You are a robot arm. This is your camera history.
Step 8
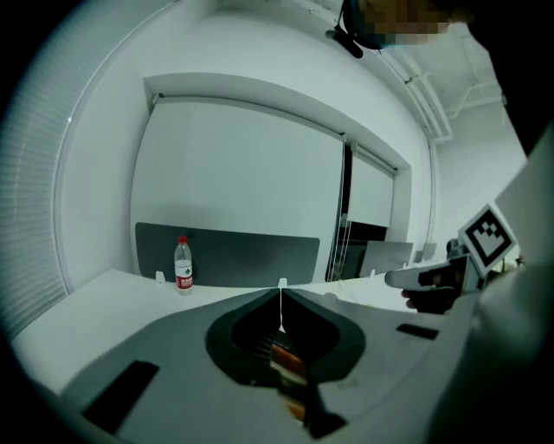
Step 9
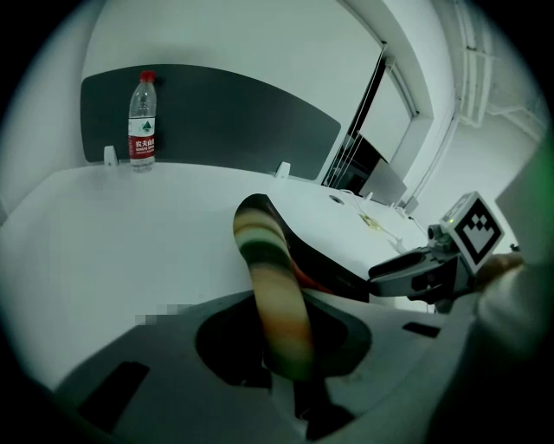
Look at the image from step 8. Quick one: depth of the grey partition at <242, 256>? Roughly 19.6 in.
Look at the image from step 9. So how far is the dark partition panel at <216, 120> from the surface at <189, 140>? Roughly 3.4 in.
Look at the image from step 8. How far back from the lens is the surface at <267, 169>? Roughly 26.2 in.
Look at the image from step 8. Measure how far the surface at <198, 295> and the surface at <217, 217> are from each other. Roughly 14.4 in.
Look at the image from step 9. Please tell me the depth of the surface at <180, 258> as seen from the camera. Roughly 5.0 in.
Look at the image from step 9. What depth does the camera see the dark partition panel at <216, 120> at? Roughly 10.2 in.
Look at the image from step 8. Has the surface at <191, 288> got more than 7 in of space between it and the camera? Yes.
